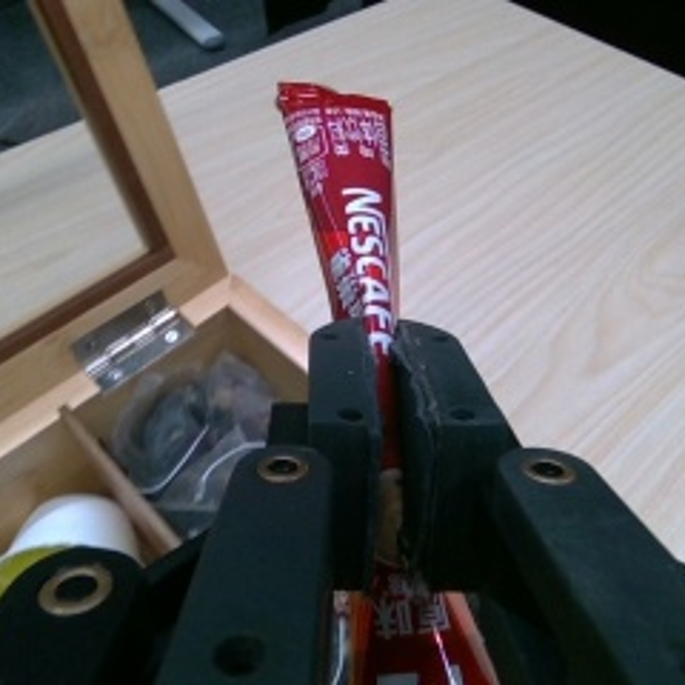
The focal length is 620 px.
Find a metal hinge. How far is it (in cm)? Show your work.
Location: (146, 332)
Endpoints: (86, 371), (176, 311)
Size in pixels = sqrt((176 - 86)^2 + (371 - 311)^2) = 108 px
True size: about 3.8 cm
Depth = focal length * true size / size in pixels = 620 * 3.8 / 108 = 21.8 cm
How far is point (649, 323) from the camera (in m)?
0.329
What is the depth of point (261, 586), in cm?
5.5
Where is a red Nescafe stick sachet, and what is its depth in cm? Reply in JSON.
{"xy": [415, 632], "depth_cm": 8.7}
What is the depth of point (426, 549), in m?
0.083
